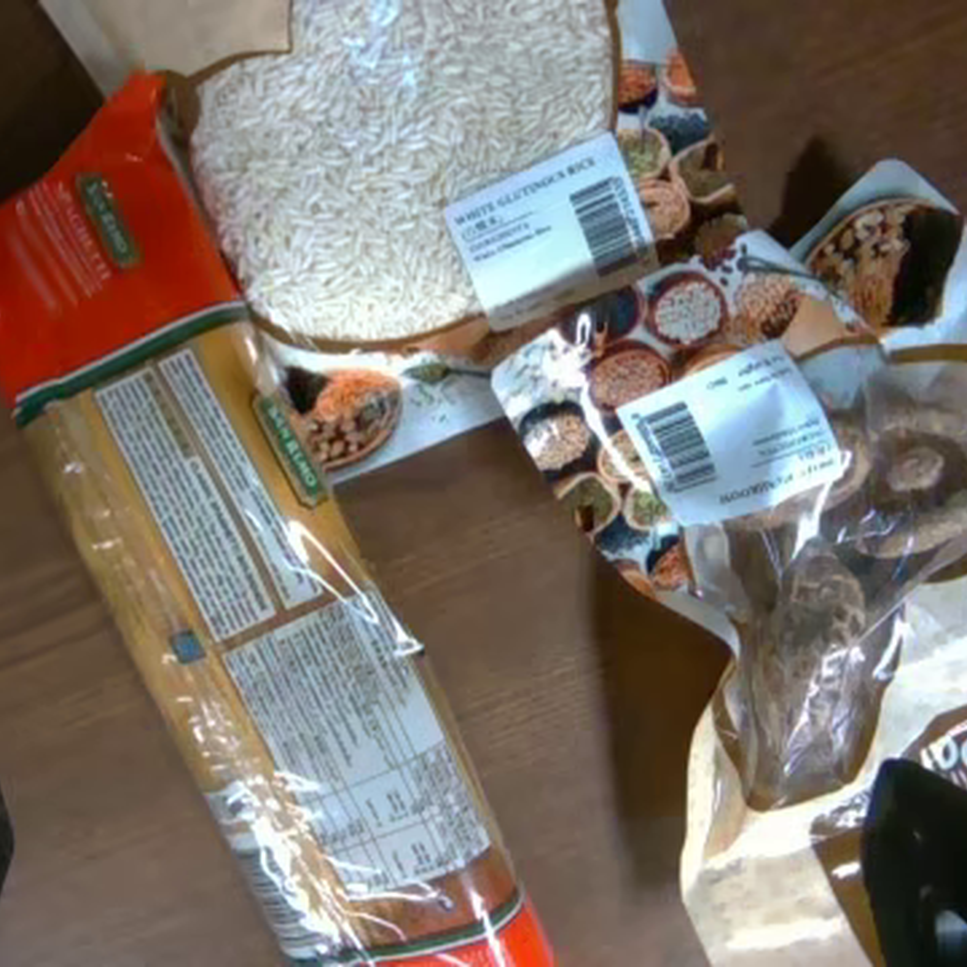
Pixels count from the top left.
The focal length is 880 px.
Input: Distance, please: fingertips to the packet seen at [280, 662]. Report lengths in millimeters. A rough figure will do.
Output: 148
